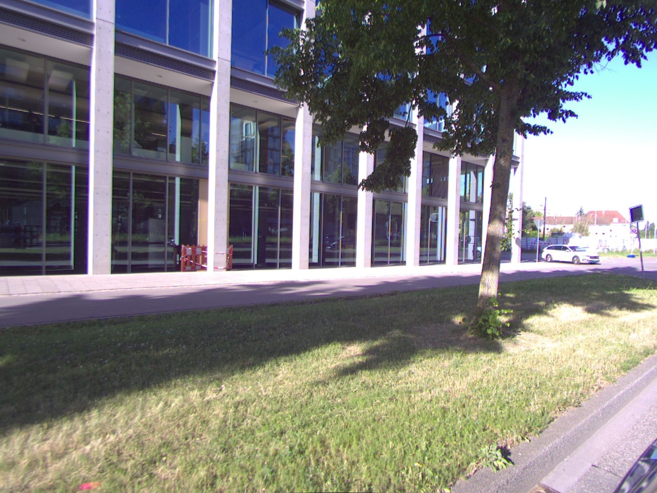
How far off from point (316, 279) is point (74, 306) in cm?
716

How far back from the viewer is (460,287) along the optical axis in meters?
11.7

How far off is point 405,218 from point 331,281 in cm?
1233

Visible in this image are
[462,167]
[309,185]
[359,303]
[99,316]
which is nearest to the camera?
[99,316]

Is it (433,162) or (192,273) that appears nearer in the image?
(192,273)

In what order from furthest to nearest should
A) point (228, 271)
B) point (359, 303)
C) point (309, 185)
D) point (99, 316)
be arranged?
point (309, 185), point (228, 271), point (359, 303), point (99, 316)

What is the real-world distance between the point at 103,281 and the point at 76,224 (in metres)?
4.18

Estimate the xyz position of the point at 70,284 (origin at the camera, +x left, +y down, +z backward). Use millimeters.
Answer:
(6173, 883, -9930)

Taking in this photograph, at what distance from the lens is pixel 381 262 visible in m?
22.9

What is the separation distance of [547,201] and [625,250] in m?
24.4

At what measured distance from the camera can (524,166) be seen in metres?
29.2

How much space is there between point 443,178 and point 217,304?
2082 centimetres

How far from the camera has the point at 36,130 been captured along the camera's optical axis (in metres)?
13.1

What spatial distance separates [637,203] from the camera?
17.0 metres

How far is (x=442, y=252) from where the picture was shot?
26524 millimetres

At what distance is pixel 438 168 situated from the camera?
84.9ft

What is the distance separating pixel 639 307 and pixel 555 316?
2.49 m

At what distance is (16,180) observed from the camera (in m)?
12.6

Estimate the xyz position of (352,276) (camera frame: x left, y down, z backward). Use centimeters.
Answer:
(-88, 103, -1462)

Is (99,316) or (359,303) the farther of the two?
(359,303)

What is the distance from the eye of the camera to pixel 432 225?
2576cm

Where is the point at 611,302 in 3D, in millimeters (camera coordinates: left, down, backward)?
(-6478, 1237, -9208)

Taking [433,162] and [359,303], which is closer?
[359,303]
